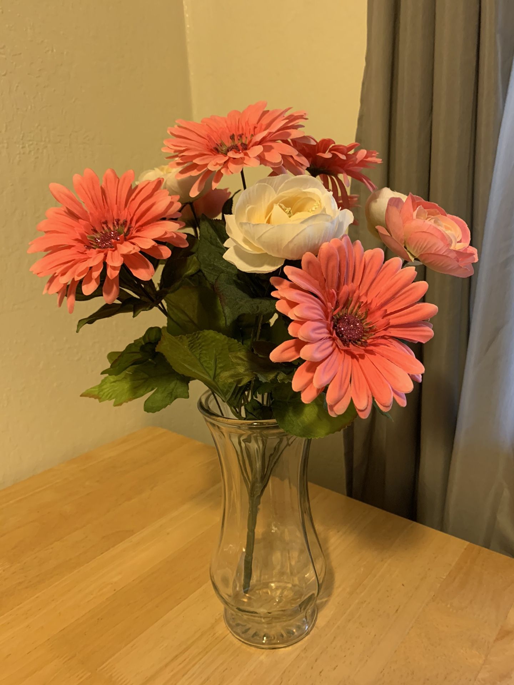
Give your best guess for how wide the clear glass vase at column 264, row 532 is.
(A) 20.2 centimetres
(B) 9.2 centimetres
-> B
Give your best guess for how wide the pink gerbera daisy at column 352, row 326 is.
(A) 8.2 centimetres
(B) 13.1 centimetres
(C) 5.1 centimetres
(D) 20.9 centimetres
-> B
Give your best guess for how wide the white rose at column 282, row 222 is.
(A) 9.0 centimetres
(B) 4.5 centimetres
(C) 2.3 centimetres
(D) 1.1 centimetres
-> A
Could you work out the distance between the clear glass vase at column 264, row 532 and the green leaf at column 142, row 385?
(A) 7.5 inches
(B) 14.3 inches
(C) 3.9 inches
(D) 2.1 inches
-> A
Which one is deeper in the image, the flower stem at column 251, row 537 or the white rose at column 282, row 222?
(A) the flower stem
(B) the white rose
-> A
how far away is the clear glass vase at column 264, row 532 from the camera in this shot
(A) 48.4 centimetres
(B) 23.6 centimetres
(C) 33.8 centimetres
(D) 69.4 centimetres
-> D
